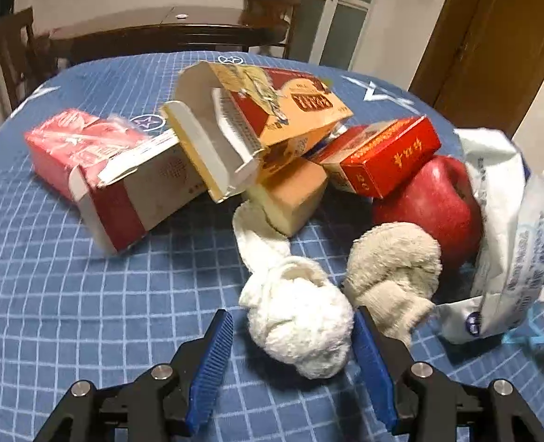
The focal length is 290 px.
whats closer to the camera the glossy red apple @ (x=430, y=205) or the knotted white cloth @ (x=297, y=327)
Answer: the knotted white cloth
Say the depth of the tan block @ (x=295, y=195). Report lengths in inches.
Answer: 6.2 in
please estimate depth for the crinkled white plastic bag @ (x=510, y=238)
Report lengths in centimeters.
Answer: 10.5 cm
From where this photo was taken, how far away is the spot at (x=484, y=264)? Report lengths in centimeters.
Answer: 12.0 cm
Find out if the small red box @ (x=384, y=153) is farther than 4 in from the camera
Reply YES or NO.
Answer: YES
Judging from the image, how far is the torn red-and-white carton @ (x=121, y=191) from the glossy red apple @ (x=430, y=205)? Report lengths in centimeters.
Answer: 16.4 cm
